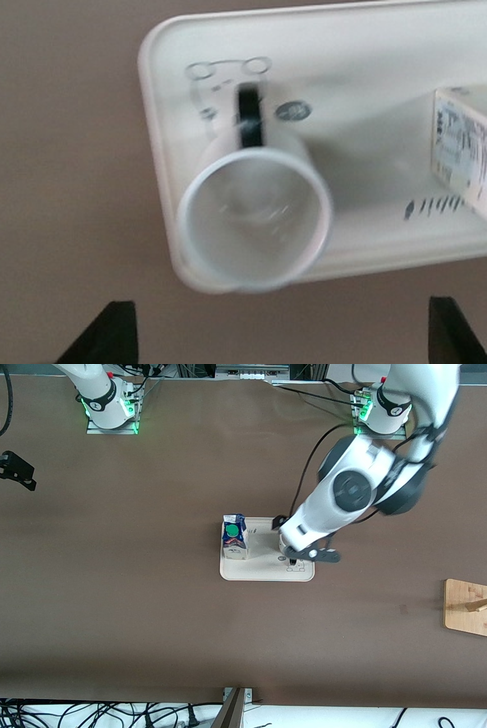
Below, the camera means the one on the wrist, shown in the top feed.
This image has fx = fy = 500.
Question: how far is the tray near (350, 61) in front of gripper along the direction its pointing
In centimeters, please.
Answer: roughly 21.8 cm

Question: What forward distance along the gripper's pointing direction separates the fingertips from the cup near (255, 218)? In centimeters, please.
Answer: roughly 22.8 cm

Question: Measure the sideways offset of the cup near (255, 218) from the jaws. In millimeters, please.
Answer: left: 39 mm

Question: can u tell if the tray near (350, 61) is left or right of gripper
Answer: right

